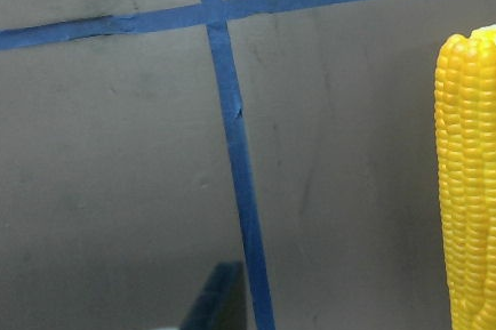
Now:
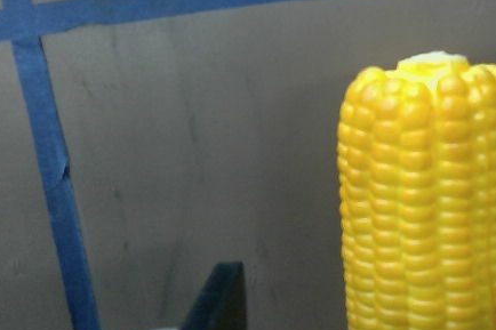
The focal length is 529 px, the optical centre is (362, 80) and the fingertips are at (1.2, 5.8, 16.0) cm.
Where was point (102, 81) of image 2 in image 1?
[267, 51]
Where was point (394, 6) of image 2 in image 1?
out of view
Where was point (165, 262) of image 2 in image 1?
[305, 174]
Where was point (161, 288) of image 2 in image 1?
[302, 193]
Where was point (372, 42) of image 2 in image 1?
[448, 23]
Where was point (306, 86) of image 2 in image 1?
[404, 52]
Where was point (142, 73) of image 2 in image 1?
[294, 45]
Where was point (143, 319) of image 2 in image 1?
[290, 214]
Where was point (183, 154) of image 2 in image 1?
[320, 99]
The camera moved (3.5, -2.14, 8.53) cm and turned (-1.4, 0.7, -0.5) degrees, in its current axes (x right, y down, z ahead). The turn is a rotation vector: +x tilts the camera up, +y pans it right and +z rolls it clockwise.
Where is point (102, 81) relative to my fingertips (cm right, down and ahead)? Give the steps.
Match in image 1: (267, 51)
Lens distortion: small
Without the rotation = (267, 51) rotated by (1.4, -0.7, 0.5) degrees = (260, 37)
Disparity in x = 260 - 102 = 158 px
Pixels from centre = 260 - 362 = -102 px
Depth = (focal length * move right - pixels from centre * move ahead) / disparity = (529 * 3.5 - (-102) * 8.53) / 158 = (1851.5 - (-870.06)) / 158 = 2721.56 / 158 = 17.2 cm
Right of the camera = (x - centre x) * depth / focal length = (102 - 362) * 17.2 / 529 = -8.5 cm
Down from the camera = (y - centre y) * depth / focal length = (81 - 80) * 17.2 / 529 = 0.0 cm
From the fingertips = (right, down, depth) - fingertips = (-8.5, 0.0, 17.2) - (1.2, 5.8, 16.0) = (-9.7, -5.8, 1.2) cm
Is that point where the fingertips would close? no
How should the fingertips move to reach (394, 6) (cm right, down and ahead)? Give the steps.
Match in image 1: out of view, so can't triangulate
Depth ~ 16.3 cm
Right of the camera = (x - centre x) * depth / focal length = (394 - 362) * 16.3 / 529 = 1.0 cm
Down from the camera = (y - centre y) * depth / focal length = (6 - 80) * 16.3 / 529 = -2.3 cm
From the fingertips = (right, down, depth) - fingertips = (1.0, -2.3, 16.3) - (1.2, 5.8, 16.0) = (-0.2, -8.1, 0.3) cm
Is that point where the fingertips would close? no
